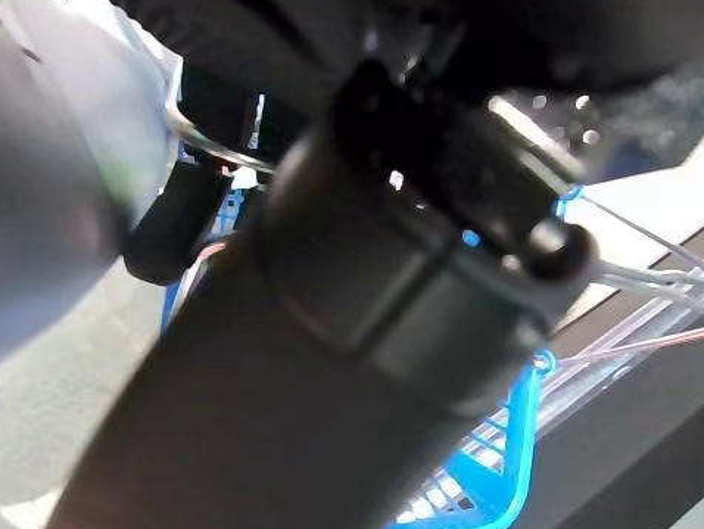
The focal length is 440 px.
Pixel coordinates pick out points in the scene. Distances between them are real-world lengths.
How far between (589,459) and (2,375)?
0.69m

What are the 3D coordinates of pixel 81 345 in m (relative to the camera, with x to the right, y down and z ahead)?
(-0.302, 0.091, 0.516)

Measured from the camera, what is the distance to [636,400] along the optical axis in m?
0.54

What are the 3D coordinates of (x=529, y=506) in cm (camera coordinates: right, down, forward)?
(21.7, 29.7, 52.8)

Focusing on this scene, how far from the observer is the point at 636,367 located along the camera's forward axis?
0.54 metres

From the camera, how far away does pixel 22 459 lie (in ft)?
1.71

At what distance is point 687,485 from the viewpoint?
595 millimetres

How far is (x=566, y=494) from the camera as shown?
0.54m

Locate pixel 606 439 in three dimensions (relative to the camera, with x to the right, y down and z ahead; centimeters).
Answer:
(32.2, 22.3, 54.2)

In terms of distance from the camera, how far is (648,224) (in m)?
0.65

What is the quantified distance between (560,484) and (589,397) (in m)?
0.12

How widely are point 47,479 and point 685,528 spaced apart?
0.84 meters

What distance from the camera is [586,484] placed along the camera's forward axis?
0.55 metres

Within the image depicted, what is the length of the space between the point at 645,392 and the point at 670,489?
17.1 centimetres

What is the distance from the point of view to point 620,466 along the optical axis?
1.824 ft

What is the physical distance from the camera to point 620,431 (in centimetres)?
54.6
